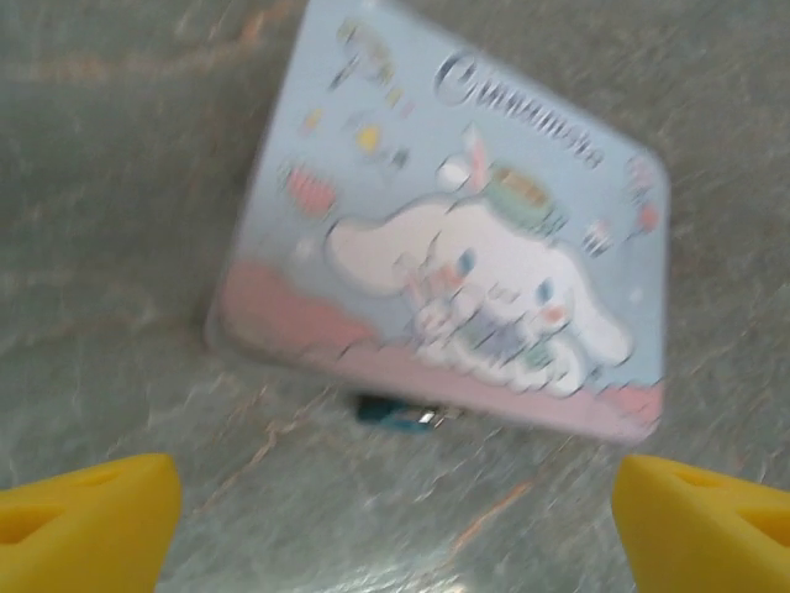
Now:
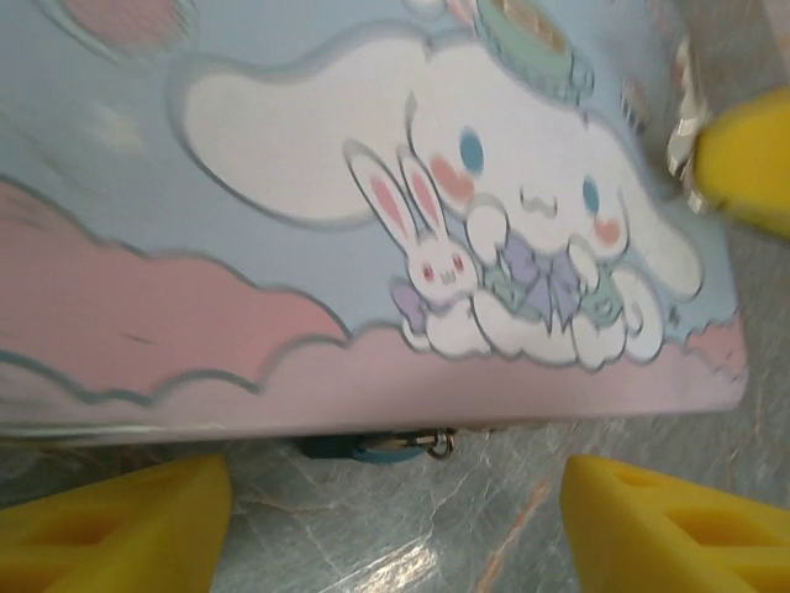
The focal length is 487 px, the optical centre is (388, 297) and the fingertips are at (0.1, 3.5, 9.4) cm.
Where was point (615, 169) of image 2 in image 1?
[568, 277]
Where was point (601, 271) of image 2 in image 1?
[541, 337]
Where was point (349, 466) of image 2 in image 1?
[383, 432]
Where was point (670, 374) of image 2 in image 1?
[581, 409]
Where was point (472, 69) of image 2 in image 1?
[475, 217]
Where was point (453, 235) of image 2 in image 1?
[445, 305]
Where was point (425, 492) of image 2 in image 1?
[431, 464]
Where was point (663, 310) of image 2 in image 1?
[586, 368]
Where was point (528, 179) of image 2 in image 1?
[500, 279]
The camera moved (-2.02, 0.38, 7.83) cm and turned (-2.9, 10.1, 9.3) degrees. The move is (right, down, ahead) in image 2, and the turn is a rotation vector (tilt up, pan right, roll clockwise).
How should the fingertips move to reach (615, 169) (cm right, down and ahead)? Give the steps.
Same point in image 1: (568, 277)
Lens distortion: small
With the camera's turn undone = (568, 277) rotated by (2.9, -10.1, -9.3) degrees = (469, 233)
Disparity in x = 469 − 615 = -146 px
Pixels from centre = 469 − 388 = 81 px
Depth = (focal length × move right − pixels from centre × move ahead) ÷ disparity = (487 × (-2.02) − 81 × 7.83) ÷ (-146) = (-983.74 − 634.23) ÷ (-146) = -1617.97 ÷ (-146) = 11.1 cm
Right of the camera = (x − centre x) × depth ÷ focal length = (615 − 388) × 11.1 ÷ 487 = 5.2 cm
Down from the camera = (y − centre y) × depth ÷ focal length = (169 − 297) × 11.1 ÷ 487 = -2.9 cm
Offset = (right, down, depth) − fingertips = (5.2, -2.9, 11.1) − (0.1, 3.5, 9.4) = (5.1, -6.4, 1.7) cm
Would the fingertips close on that exact spot? no
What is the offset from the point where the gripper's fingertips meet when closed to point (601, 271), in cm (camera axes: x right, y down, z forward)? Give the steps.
Same point in image 1: (541, 337)
Lens distortion: small
With the camera's turn undone = (541, 337) rotated by (2.9, -10.1, -9.3) degrees = (453, 294)
Disparity in x = 453 − 601 = -148 px
Pixels from centre = 453 − 388 = 65 px
Depth = (focal length × move right − pixels from centre × move ahead) ÷ disparity = (487 × (-2.02) − 65 × 7.83) ÷ (-148) = (-983.74 − 508.95) ÷ (-148) = -1492.69 ÷ (-148) = 10.1 cm
Right of the camera = (x − centre x) × depth ÷ focal length = (601 − 388) × 10.1 ÷ 487 = 4.4 cm
Down from the camera = (y − centre y) × depth ÷ focal length = (271 − 297) × 10.1 ÷ 487 = -0.5 cm
Offset = (right, down, depth) − fingertips = (4.4, -0.5, 10.1) − (0.1, 3.5, 9.4) = (4.3, -4.0, 0.7) cm
Would the fingertips close on that exact spot? no
